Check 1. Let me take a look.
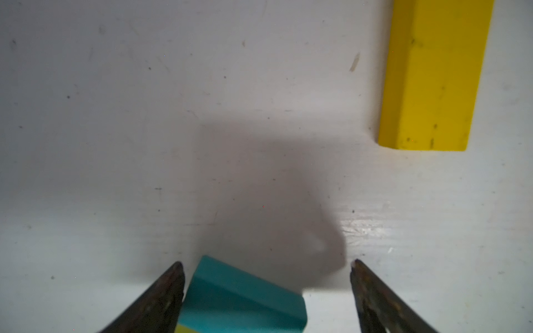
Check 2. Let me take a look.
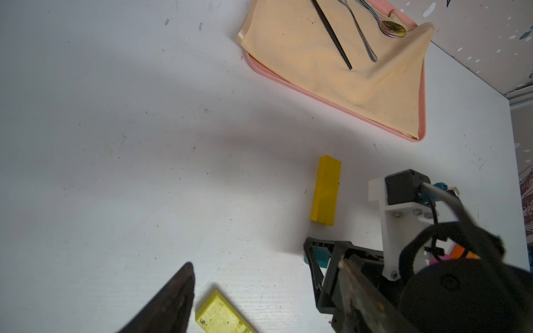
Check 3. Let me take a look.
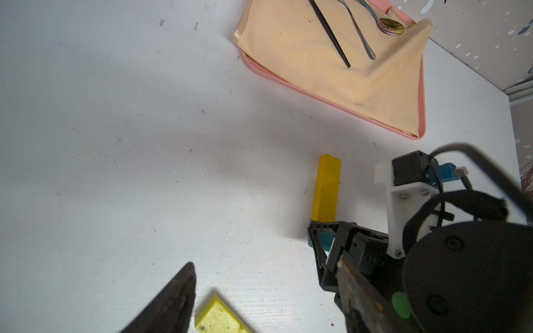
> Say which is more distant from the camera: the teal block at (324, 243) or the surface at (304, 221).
The surface at (304, 221)
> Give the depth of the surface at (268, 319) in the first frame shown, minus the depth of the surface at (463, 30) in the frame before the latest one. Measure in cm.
-38.1 cm
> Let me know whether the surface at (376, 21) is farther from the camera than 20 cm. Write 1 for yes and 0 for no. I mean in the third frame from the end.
0
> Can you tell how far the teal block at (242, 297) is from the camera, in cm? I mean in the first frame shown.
9.0 cm
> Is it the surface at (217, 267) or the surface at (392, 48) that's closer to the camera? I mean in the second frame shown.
The surface at (217, 267)
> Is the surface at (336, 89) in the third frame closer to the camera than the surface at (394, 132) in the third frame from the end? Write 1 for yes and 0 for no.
0
